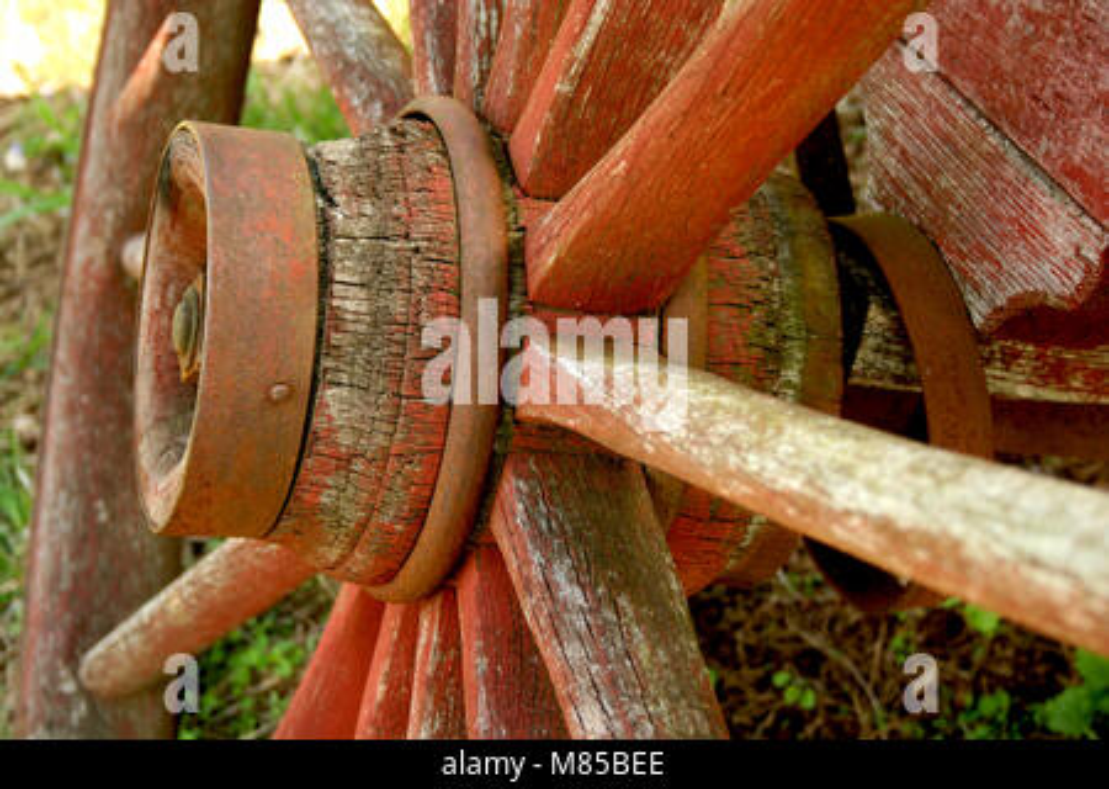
the rusty iron ring at (476, 289) actual length (cm) = 22.5
